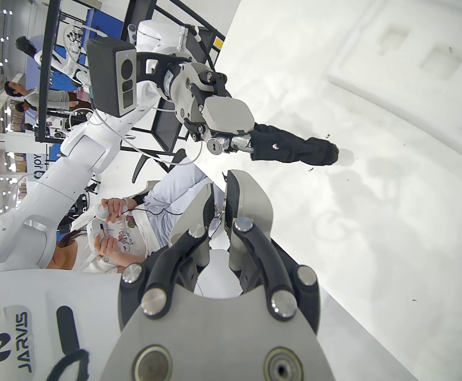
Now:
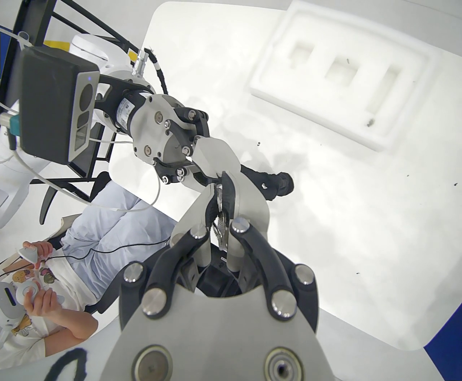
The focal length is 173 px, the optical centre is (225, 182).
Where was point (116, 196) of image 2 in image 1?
[188, 170]
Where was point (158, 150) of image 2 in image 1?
moved
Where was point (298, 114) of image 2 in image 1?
[381, 107]
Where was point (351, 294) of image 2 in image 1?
[399, 321]
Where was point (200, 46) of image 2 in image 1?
[281, 32]
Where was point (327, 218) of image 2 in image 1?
[393, 230]
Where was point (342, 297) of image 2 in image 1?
[388, 321]
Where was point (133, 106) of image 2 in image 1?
moved
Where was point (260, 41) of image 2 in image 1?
[347, 24]
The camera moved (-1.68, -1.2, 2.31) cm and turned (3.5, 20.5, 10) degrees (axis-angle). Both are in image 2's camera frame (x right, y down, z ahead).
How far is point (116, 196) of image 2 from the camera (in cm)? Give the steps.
Match in image 1: (188, 170)
Lens distortion: small
With the camera's turn undone = (188, 170) rotated by (-3.5, -20.5, -10) degrees = (114, 193)
Parallax in y = 193 - 196 = -3 px, too small to triangulate
Estimated depth ~ 69.2 cm
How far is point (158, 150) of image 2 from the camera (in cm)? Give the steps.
Match in image 1: it moved, so can't triangulate
Estimated depth ~ 17.9 cm
